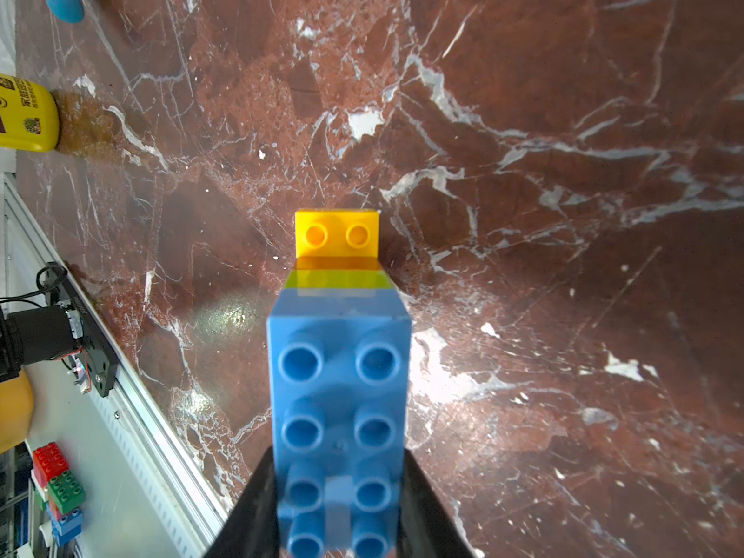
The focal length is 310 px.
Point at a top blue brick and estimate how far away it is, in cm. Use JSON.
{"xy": [338, 332], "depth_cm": 6.9}
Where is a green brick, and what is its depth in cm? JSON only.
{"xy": [65, 491], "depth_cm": 51.8}
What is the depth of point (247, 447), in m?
0.269
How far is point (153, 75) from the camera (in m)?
0.266
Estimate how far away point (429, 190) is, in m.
0.157
